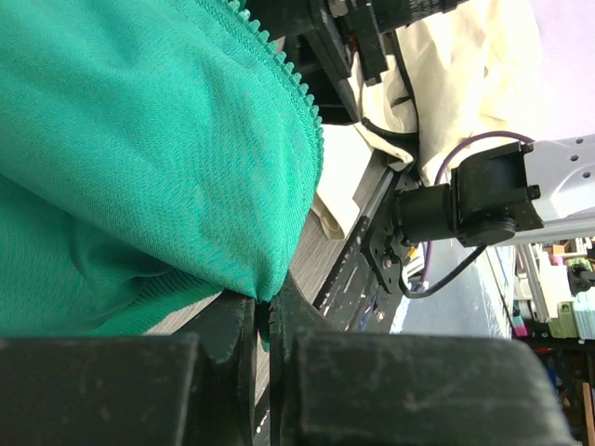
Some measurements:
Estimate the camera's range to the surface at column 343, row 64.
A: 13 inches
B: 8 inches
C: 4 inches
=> B: 8 inches
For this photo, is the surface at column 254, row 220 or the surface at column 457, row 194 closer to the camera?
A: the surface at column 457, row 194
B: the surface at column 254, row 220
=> B: the surface at column 254, row 220
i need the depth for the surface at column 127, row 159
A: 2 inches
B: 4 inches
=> B: 4 inches
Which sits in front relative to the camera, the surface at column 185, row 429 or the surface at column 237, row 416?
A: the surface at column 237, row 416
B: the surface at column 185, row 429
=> B: the surface at column 185, row 429
